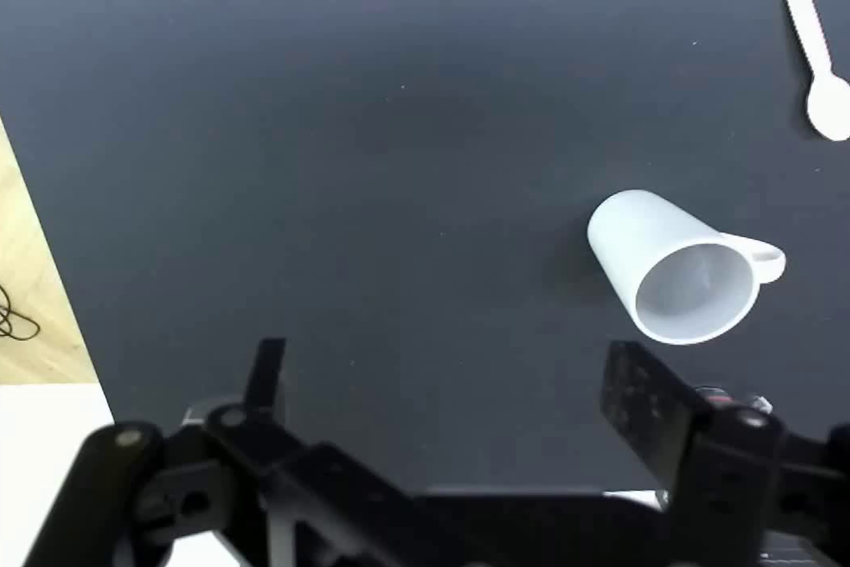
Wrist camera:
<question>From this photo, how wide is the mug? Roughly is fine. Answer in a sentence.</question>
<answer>The breadth of the mug is about 92 millimetres.</answer>
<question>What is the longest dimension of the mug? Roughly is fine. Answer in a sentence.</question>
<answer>The object referred to as the mug is roughly 136 millimetres long.</answer>
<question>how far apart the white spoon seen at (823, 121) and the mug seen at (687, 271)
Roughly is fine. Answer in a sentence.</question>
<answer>The direct distance between the white spoon seen at (823, 121) and the mug seen at (687, 271) works out to 155 millimetres.</answer>
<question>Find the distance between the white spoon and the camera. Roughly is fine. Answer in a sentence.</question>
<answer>By my estimate, the white spoon is 468 millimetres from the camera.</answer>
